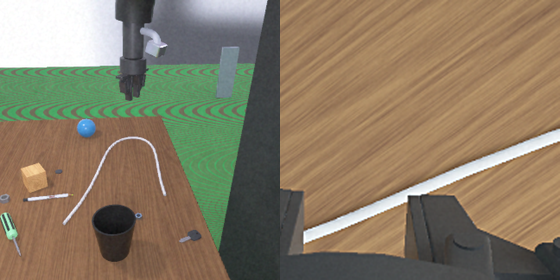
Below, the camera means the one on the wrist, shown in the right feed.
The distance between the lens and the surface at (x=362, y=132) is 32 cm.
The distance between the lens and the surface at (x=539, y=221) is 35 cm.
The segment joining the surface at (x=403, y=67) and the surface at (x=543, y=181) has a length of 10 cm.
Relative to the camera, the surface at (x=557, y=157) sits at a depth of 34 cm.
The surface at (x=403, y=67) appears at a camera distance of 31 cm.
The camera sees the surface at (x=543, y=181) at a depth of 34 cm.
